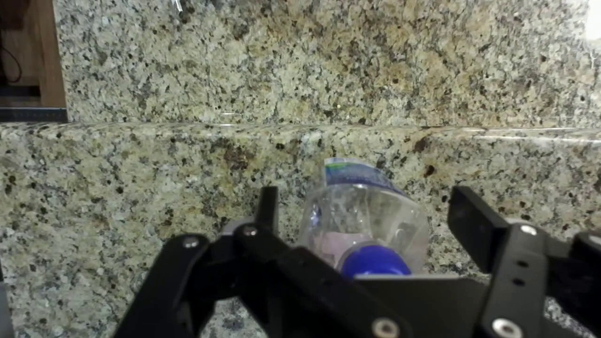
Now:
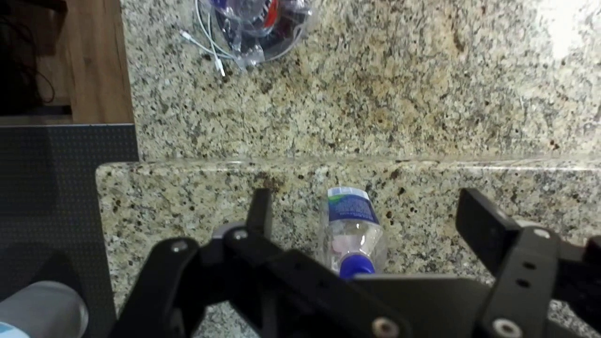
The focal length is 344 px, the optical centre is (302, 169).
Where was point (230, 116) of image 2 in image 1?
[190, 71]
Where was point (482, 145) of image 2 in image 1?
[534, 117]
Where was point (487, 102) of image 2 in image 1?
[544, 57]
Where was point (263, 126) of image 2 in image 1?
[236, 84]
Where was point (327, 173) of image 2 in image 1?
[319, 142]
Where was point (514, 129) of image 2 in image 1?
[580, 96]
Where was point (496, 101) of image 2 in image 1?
[556, 56]
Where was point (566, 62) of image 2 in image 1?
out of view
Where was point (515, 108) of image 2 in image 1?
[582, 67]
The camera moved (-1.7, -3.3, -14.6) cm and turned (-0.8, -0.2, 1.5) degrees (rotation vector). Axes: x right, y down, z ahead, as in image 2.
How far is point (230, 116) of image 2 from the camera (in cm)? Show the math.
In image 1: (190, 71)
Lens distortion: small
With the camera's turn undone = (190, 71) rotated by (0.8, 0.2, -1.5) degrees = (188, 69)
Shift in y = 69 - 116 = -47 px
Pixels from centre = 69 - 169 = -100 px
Depth = (focal length * move down - pixels from centre * move ahead) / shift = (344 * (-3.3) - (-100) * (-14.6)) / (-47) = (-1135.2 - 1460) / (-47) = -2595.2 / (-47) = 55.2 cm
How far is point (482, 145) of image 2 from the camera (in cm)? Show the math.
In image 1: (534, 117)
Lens distortion: small
With the camera's turn undone = (534, 117) rotated by (0.8, 0.2, -1.5) degrees = (535, 106)
Shift in x = 535 - 482 = 53 px
Pixels from centre = 535 - 302 = 233 px
Depth = (focal length * move right - pixels from centre * move ahead) / shift = (344 * (-1.7) - 233 * (-14.6)) / 53 = (-584.8 - (-3401.8)) / 53 = 2817 / 53 = 53.2 cm
